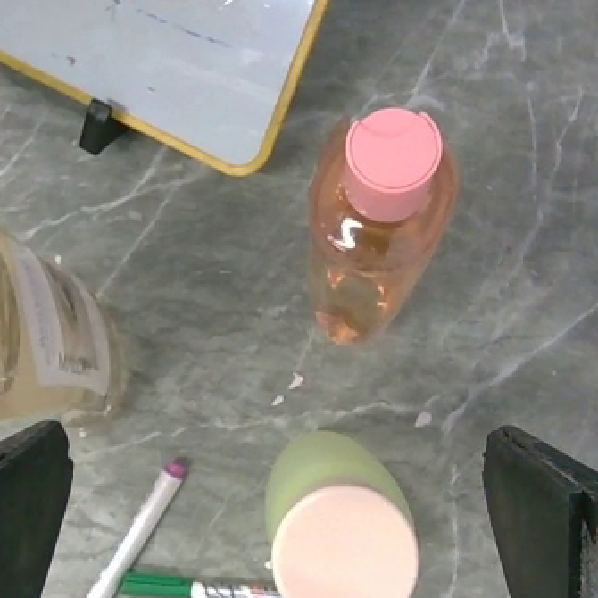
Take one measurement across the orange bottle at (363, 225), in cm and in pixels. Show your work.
Real size ≈ 5.0 cm
Edge pixels: (310, 224), (444, 227)
Apparent size = √((444 − 310)² + (227 − 224)²) = 134 px
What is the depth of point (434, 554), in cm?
40.3
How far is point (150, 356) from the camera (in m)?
0.422
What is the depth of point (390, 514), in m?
0.229
